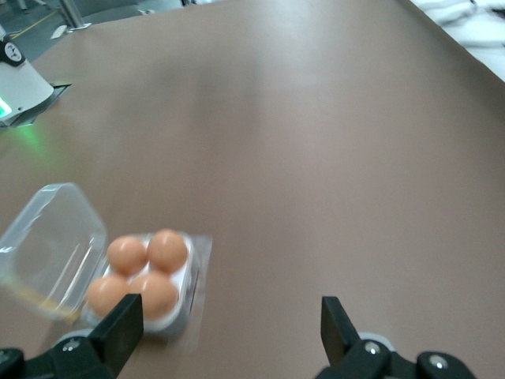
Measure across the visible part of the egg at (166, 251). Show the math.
True size ≈ 4.0 cm
Edge pixels: (149, 244), (186, 259)
Size in pixels = √((186 - 149)² + (259 - 244)²) = 40 px
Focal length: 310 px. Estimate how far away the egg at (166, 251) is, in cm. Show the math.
Depth = focal length · true size / size in pixels = 310 · 4.0 / 40 = 31.0 cm
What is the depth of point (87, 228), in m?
0.331
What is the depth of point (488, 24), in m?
0.636
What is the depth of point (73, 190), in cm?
28.7
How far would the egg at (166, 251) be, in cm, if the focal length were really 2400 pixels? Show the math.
Depth = focal length · true size / size in pixels = 2400 · 4.0 / 40 = 240.0 cm
